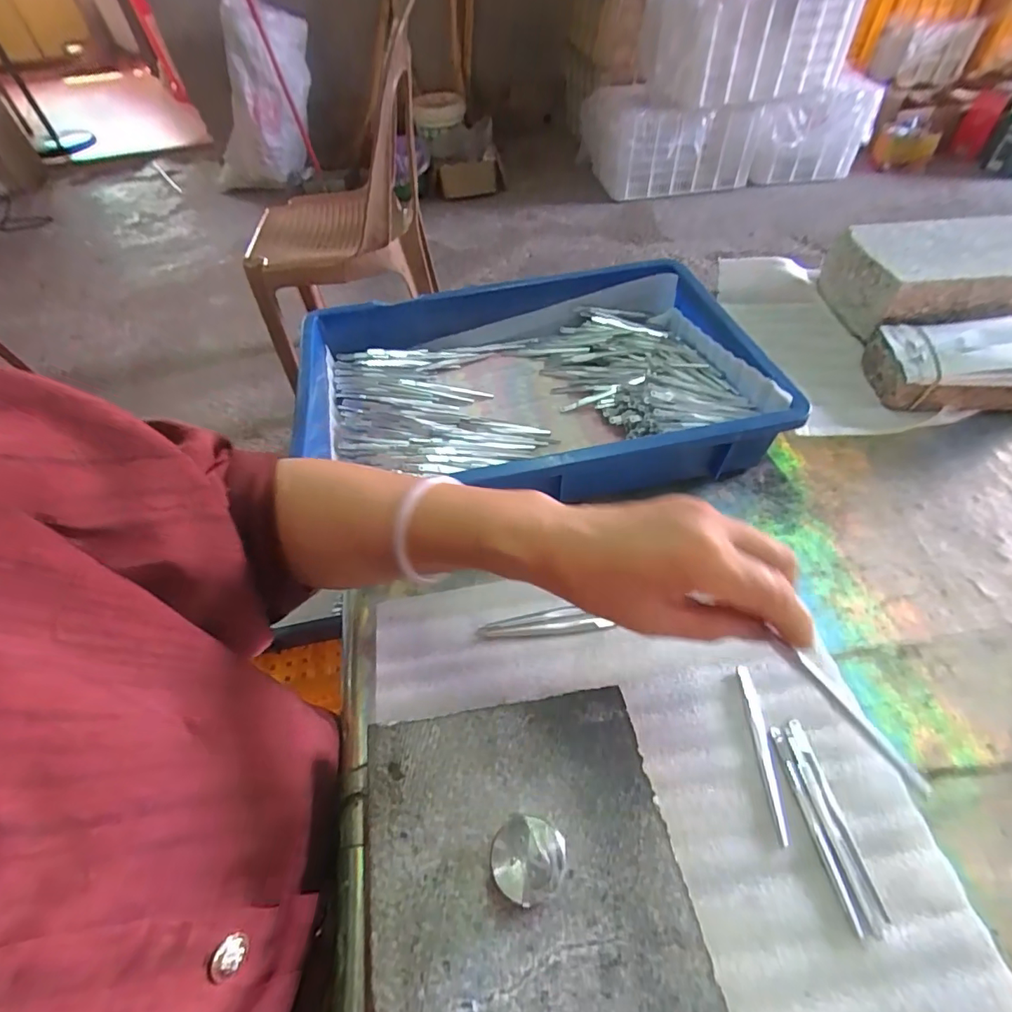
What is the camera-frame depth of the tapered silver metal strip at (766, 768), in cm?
32.3
